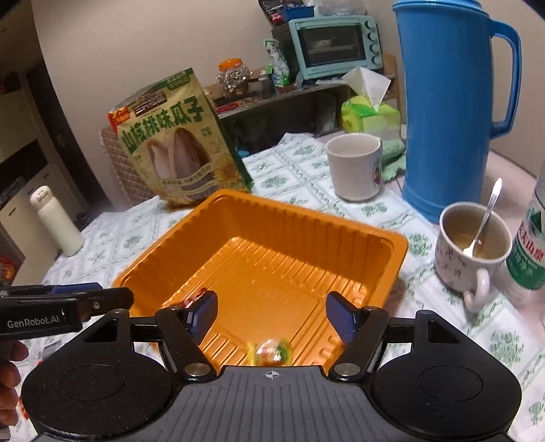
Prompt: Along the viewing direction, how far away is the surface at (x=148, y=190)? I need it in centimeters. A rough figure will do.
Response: 111 centimeters

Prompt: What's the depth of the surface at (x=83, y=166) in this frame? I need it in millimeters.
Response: 2390 millimeters

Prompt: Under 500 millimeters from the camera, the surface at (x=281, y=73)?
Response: no

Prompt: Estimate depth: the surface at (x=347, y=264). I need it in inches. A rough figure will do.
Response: 11 inches

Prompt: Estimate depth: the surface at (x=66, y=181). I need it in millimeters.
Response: 2328 millimeters

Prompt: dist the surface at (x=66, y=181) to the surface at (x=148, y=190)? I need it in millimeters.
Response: 2322 millimeters

